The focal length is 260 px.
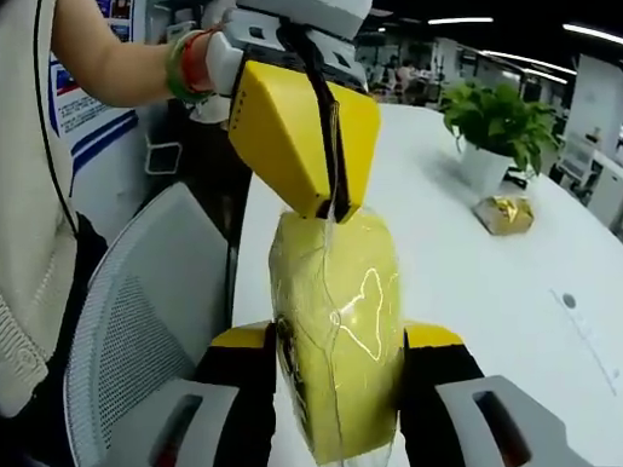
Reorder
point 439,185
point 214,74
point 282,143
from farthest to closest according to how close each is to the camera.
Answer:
1. point 439,185
2. point 214,74
3. point 282,143

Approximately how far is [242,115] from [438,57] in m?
5.99

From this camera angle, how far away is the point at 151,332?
23.2cm

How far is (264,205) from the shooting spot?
1.870 ft

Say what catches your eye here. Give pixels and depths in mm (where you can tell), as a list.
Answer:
- mesh chair (130,326)
- potted plant (499,120): 452 mm
- yellow silicone block (335,326): 67 mm
- table (517,300): 329 mm

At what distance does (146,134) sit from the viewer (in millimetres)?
1652

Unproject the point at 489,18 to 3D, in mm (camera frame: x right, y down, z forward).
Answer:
(3357, -4140, 2666)

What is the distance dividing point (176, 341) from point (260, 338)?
9.32 inches

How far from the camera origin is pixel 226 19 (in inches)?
3.47

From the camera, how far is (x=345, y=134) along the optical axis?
0.214ft

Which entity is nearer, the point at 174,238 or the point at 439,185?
the point at 174,238

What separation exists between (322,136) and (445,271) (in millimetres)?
421

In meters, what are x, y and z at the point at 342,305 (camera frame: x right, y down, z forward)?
(0.008, 0.020, 0.069)

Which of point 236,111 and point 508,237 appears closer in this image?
point 236,111

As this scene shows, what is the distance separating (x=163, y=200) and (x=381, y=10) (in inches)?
237.78

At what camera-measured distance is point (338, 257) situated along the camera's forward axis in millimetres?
72

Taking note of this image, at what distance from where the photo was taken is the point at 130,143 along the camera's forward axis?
150.2 centimetres

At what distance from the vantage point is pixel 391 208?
55.6cm
